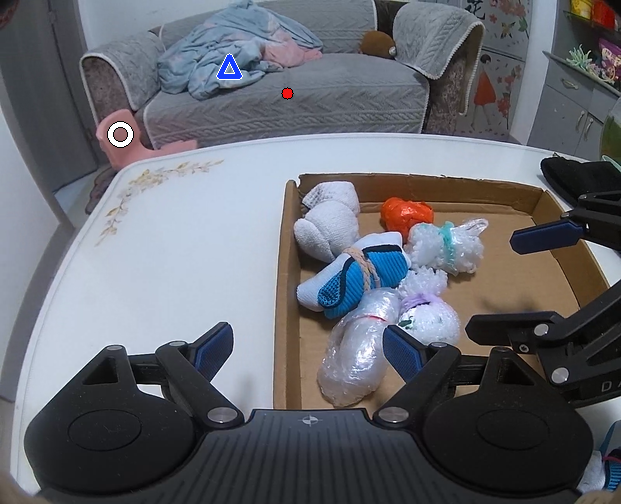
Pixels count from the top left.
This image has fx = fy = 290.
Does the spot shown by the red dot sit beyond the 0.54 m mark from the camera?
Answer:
yes
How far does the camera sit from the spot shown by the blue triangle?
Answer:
about 0.919 m
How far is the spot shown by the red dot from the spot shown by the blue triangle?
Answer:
about 0.273 m
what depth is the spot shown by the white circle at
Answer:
about 0.814 m
